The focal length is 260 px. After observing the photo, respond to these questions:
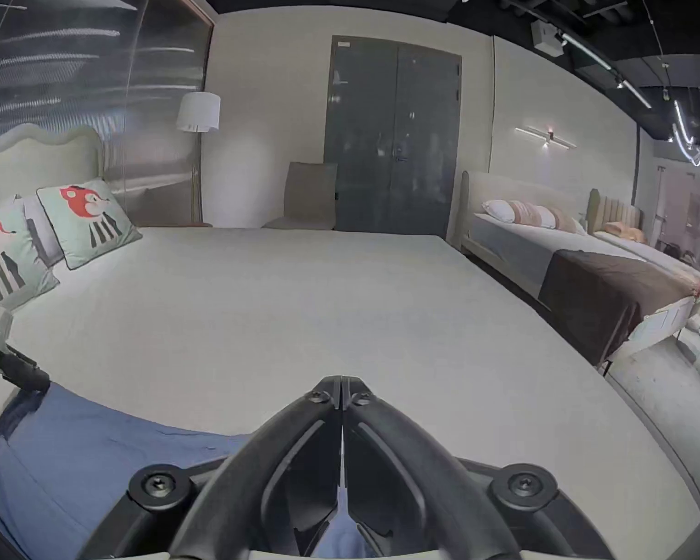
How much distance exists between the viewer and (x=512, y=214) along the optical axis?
218.0cm

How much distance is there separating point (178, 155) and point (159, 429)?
2.583 m

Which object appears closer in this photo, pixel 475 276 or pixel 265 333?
pixel 265 333

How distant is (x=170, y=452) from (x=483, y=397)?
41.7 cm

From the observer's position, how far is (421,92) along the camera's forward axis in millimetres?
2221

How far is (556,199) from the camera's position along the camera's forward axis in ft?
8.248

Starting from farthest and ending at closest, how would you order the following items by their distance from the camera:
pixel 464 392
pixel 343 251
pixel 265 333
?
pixel 343 251, pixel 265 333, pixel 464 392

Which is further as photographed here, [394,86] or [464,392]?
[394,86]

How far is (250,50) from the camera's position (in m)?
1.903

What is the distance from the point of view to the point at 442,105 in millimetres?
2282

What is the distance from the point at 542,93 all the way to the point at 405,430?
400.3 centimetres

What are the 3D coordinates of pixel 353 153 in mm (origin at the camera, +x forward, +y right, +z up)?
(2465, 34, 1297)

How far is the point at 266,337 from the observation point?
1.439 ft

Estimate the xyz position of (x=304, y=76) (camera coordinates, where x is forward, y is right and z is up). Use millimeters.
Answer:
(2092, -468, 2061)

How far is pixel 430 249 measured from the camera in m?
1.032

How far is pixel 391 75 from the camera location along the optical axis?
2138 mm

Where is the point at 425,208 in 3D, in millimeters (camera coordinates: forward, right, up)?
(2750, 839, 792)

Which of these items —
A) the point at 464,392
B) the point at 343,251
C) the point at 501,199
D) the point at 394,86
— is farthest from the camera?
the point at 501,199

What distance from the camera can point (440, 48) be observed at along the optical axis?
1.994 meters

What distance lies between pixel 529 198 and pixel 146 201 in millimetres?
3823

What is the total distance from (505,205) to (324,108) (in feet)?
6.789

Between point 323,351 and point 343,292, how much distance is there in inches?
8.70

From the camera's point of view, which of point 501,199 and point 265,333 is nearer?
point 265,333
